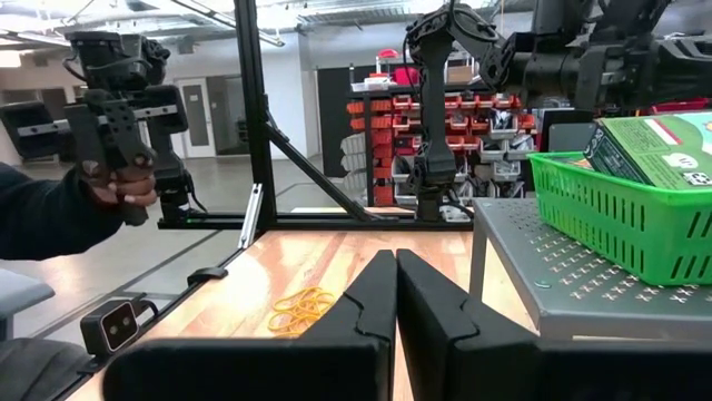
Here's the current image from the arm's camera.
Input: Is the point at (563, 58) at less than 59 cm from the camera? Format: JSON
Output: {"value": true}
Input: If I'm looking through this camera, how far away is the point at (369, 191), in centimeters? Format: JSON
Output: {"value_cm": 279.9}
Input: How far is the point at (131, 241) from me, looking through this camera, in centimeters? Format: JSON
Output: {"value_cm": 326.5}
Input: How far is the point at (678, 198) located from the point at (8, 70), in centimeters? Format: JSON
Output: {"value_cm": 658.3}
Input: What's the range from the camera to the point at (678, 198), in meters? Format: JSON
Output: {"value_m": 0.169}
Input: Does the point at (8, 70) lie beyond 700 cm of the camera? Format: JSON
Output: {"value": false}
